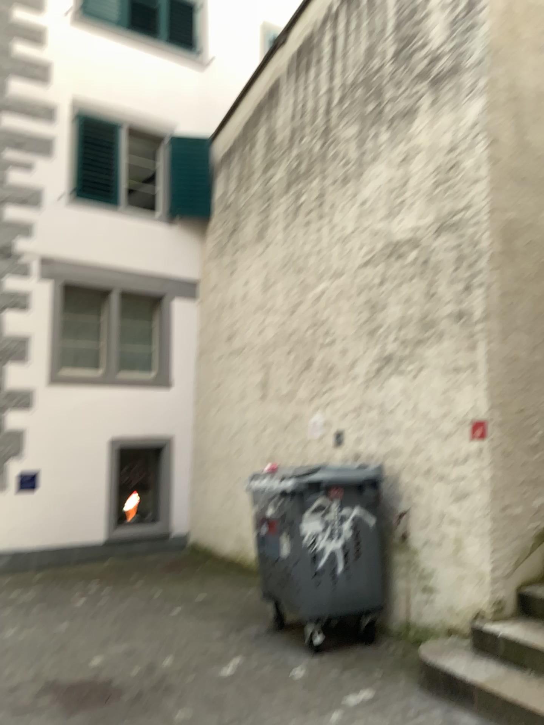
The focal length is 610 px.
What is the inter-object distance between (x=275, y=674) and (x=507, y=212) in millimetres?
3496

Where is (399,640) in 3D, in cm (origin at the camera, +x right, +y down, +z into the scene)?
(91, 201, 437)

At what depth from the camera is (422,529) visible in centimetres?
441

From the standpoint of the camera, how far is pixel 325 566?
14.5 ft

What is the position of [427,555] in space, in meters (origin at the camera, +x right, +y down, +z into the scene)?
(1.10, 1.38, 4.32)

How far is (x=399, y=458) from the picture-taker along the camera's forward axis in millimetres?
4734

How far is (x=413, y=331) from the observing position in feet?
15.4

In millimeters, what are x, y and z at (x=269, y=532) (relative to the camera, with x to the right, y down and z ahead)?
(-32, 1379, 4879)

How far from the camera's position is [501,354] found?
403 centimetres

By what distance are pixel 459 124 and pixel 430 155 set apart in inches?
12.7

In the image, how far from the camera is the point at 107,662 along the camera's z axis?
14.6ft

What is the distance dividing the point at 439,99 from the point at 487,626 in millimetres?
3779

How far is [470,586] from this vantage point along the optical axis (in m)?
3.96

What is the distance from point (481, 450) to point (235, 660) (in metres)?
2.26

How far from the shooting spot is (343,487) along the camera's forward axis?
14.9 ft

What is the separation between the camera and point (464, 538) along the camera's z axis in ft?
13.2

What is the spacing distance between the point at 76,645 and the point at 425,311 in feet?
12.4
